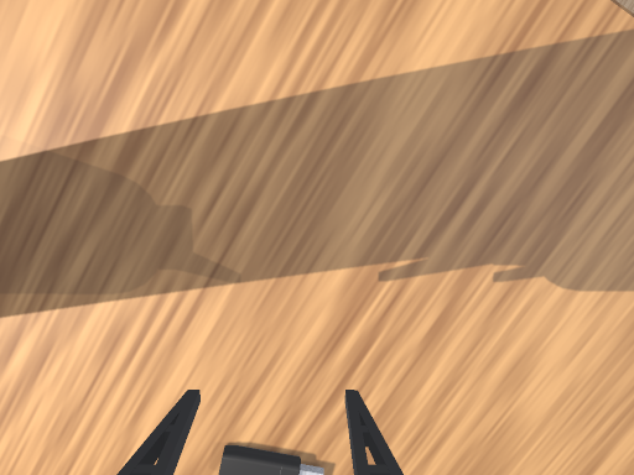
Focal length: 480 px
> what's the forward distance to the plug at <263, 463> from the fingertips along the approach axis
65 mm
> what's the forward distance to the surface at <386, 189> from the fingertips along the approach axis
71 mm
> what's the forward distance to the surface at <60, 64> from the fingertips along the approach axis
69 mm
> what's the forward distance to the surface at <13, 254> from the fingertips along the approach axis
71 mm
